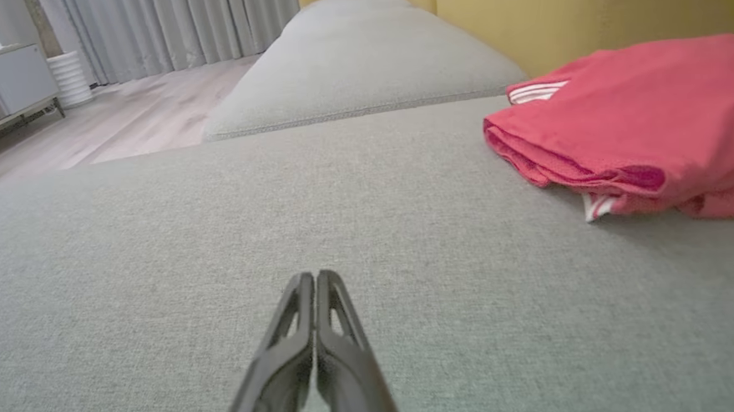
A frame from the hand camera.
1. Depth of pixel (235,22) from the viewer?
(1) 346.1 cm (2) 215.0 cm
1
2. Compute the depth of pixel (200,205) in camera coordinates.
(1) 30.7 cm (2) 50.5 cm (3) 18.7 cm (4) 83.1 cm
1
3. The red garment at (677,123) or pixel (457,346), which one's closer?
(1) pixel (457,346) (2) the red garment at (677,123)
1
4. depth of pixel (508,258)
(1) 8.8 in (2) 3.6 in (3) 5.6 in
1
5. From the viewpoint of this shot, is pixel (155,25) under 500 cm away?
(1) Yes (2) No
1
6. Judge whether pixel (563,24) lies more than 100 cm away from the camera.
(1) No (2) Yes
1
